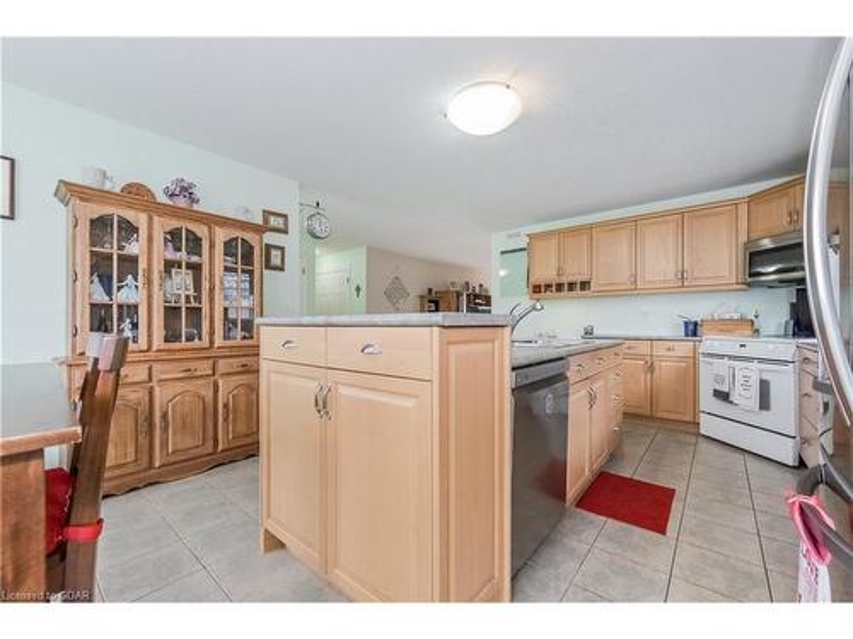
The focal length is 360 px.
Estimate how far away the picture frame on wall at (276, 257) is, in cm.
317.6
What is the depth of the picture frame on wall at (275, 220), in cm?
318.1
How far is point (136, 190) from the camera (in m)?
2.341
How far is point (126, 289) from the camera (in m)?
2.197
